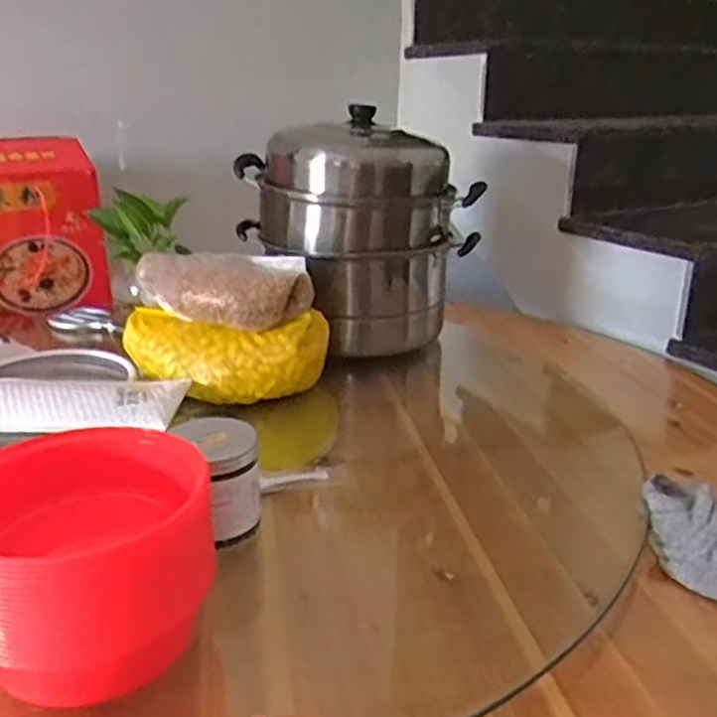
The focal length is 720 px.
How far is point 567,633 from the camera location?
57.0 centimetres

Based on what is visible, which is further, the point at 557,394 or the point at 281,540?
the point at 557,394

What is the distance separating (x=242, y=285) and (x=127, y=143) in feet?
3.933

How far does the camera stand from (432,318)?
3.587ft

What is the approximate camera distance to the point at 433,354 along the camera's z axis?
3.719ft

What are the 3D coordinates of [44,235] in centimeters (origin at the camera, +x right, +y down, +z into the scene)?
(-54.7, -21.4, 125.3)

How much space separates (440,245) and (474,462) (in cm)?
35.9

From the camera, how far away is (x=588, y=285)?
1.298m

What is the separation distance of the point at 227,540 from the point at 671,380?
2.418 feet

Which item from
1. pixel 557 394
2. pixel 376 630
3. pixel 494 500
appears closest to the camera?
pixel 376 630

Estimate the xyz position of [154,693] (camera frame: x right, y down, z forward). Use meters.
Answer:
(-0.148, 0.243, 0.521)

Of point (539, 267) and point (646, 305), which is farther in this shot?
point (539, 267)

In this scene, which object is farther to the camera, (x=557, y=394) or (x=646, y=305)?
(x=646, y=305)

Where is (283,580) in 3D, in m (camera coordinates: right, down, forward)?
(-0.066, 0.194, 0.629)

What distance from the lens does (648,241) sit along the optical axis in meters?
1.169

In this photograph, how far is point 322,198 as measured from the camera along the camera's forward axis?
1.010 m

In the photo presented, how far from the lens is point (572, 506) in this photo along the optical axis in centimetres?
72.7

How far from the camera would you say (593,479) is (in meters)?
0.783

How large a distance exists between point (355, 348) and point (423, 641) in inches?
21.83

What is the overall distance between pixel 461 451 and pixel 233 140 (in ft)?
3.608

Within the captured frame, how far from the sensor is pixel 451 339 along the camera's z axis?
3.995ft

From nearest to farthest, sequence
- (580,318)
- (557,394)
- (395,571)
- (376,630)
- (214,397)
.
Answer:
(376,630)
(395,571)
(214,397)
(557,394)
(580,318)

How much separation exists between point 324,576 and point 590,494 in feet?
0.986
